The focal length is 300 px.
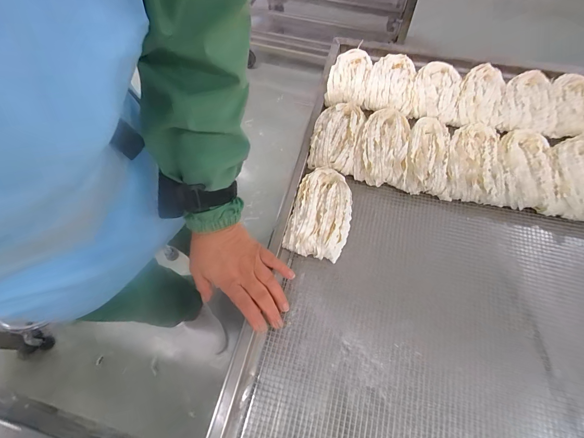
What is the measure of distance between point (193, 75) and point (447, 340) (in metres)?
0.448

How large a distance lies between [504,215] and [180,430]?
3.270ft

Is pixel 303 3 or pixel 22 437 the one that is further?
pixel 303 3

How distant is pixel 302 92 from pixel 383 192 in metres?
1.108

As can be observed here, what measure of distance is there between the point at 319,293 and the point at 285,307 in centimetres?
5.4

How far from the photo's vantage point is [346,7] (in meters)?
1.307

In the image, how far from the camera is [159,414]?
0.894 meters

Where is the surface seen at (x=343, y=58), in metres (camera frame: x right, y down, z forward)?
(0.104, -0.326, 0.602)

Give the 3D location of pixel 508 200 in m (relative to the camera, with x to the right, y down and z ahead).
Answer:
(0.339, -0.028, 0.464)

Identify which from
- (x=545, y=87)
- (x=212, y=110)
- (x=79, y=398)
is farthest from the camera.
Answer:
(x=79, y=398)

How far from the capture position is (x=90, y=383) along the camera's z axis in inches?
36.16

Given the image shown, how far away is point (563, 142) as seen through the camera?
1.647 ft

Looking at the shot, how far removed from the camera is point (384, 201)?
1.621ft

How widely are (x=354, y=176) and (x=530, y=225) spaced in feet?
0.941

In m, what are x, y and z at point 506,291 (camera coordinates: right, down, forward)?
(0.310, 0.106, 0.430)

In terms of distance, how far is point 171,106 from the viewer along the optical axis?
0.296 metres

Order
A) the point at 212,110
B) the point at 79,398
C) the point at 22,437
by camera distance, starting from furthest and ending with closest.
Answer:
the point at 79,398 → the point at 22,437 → the point at 212,110

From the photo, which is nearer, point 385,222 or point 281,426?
point 281,426

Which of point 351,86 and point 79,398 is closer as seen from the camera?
point 351,86

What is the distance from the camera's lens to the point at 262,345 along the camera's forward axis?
0.404 m

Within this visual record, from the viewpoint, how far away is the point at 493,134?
518mm

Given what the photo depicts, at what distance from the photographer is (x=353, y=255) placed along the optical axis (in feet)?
1.493

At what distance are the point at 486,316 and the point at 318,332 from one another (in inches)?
9.24
